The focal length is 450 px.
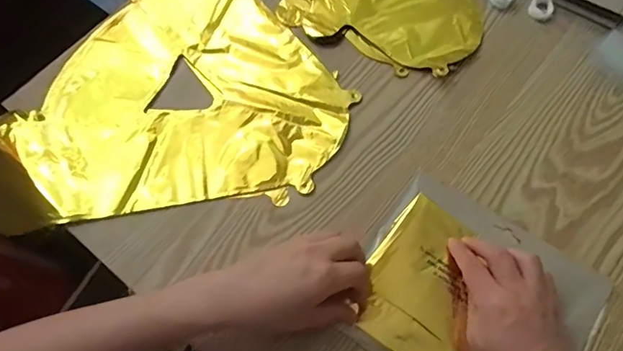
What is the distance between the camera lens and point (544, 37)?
47.2cm

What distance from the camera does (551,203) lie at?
397 millimetres

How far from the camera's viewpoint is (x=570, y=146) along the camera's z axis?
1.379 feet

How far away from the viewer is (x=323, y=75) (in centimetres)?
47.8

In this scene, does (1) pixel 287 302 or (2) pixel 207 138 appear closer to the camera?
(1) pixel 287 302

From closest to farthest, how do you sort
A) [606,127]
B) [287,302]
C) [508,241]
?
[287,302] → [508,241] → [606,127]

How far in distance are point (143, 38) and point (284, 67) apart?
15.3 centimetres

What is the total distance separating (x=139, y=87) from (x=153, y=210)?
13.4cm

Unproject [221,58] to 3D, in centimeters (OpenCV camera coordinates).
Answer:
(-9.2, -12.0, 49.3)

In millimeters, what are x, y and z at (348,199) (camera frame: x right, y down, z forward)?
(35, 23, 418)

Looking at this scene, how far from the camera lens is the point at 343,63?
48.1cm

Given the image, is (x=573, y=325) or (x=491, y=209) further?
(x=491, y=209)

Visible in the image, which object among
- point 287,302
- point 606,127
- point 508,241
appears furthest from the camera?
point 606,127

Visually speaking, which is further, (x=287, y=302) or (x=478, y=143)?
(x=478, y=143)

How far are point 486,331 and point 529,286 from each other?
0.050 meters

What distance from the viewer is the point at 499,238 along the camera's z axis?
0.387m

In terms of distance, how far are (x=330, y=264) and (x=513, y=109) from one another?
254 mm

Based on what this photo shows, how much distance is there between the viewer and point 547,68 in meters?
0.457

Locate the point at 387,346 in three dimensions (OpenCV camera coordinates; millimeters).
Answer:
(62, 140, 359)

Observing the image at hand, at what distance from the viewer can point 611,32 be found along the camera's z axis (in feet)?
1.523

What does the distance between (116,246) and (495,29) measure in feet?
1.423

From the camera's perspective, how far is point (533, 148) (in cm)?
42.3

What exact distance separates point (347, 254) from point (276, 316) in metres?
0.070
